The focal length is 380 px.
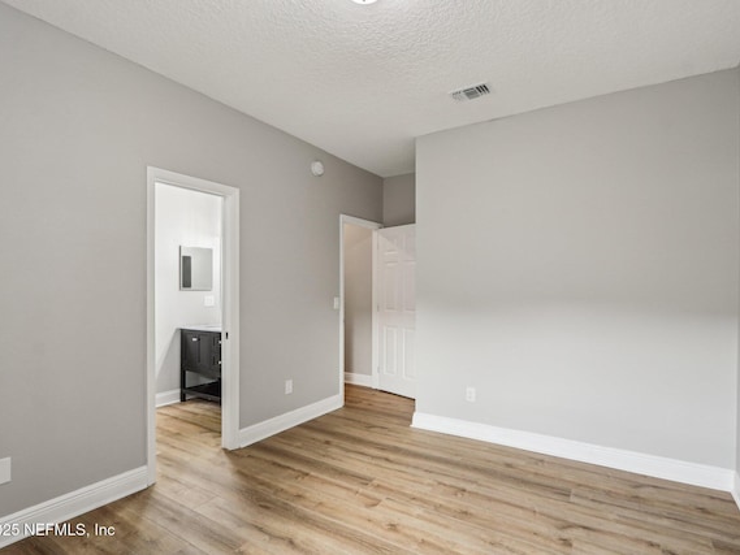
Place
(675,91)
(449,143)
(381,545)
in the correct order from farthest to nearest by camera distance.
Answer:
1. (449,143)
2. (675,91)
3. (381,545)

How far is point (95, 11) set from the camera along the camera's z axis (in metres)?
2.13

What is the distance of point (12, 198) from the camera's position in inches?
83.6

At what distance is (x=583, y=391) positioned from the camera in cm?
294

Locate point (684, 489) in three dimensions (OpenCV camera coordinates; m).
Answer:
(2.11, 1.42, 2.47)

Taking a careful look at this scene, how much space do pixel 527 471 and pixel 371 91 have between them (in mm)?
3080

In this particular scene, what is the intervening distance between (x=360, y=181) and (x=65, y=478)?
12.5ft

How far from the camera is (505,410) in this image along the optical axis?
129 inches

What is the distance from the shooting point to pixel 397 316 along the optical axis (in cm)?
488

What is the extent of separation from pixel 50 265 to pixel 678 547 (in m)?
3.72

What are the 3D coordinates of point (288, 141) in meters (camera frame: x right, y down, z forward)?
(-0.79, -1.33, 3.78)

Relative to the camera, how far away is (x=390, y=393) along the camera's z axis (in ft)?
16.2

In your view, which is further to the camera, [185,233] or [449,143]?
[185,233]

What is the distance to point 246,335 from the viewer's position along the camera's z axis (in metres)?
3.36

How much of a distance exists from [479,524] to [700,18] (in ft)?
10.1

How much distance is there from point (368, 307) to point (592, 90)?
348 centimetres

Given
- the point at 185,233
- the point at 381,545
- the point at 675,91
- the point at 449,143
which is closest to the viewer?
the point at 381,545

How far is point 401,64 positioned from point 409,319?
295cm

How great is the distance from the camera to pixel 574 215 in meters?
3.01

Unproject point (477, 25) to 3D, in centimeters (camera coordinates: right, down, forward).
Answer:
(62, -144, 216)

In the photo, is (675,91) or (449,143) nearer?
(675,91)

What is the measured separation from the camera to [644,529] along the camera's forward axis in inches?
81.8

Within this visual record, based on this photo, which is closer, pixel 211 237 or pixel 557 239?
pixel 557 239
